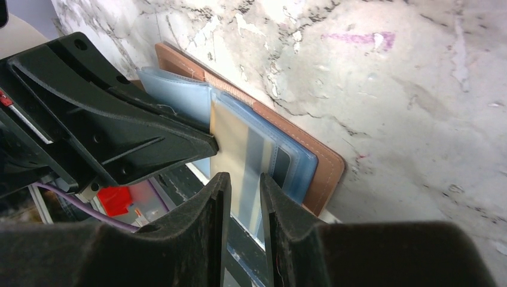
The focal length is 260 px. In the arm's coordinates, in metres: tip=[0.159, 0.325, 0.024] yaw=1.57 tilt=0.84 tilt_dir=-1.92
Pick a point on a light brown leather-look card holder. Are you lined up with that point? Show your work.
Light brown leather-look card holder: at (174, 62)
Going straight down, the gripper lands at: (261, 168)
Offset right in the image ≈ -0.092 m
Offset up in the image ≈ 0.043 m
Image right, in the arm's axes = (cos(yaw), sin(yaw)) = (cos(1.57), sin(1.57)) = (0.001, 1.000)
Image up, in the arm's axes = (-sin(yaw), cos(yaw)) = (-1.000, 0.001)
Move = offset right * image right + offset up * image up = -0.092 * (0.001, 1.000) + 0.043 * (-1.000, 0.001) = (-0.043, -0.092) m
Target = tip + move = (0.159, 0.325) + (-0.043, -0.092) = (0.116, 0.233) m
Length of the move = sqrt((-0.043)^2 + (-0.092)^2) = 0.102 m
Lined up (within 0.02 m)? 0.102 >= 0.02, so no
